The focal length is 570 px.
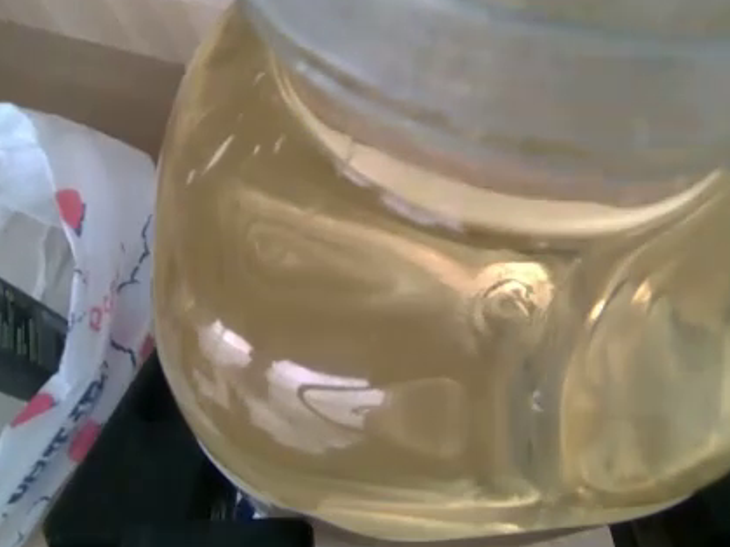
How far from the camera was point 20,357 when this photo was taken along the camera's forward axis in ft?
1.18

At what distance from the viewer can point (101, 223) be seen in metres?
0.36

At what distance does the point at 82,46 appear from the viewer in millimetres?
596

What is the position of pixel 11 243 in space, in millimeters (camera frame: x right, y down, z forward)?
(-286, -25, 449)

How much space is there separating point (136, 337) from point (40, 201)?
0.15 metres

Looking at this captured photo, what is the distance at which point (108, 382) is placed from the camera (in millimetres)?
377

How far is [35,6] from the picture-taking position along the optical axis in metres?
0.57

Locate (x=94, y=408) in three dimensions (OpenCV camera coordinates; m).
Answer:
(-0.179, 0.090, 0.371)

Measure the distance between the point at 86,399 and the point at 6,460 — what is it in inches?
2.13

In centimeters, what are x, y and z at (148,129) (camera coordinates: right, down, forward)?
(-20.5, -13.7, 53.4)

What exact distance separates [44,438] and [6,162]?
0.21 meters

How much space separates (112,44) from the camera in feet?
1.86

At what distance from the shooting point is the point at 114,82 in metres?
0.57

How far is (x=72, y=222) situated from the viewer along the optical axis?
0.34m

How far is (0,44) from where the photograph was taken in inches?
25.34
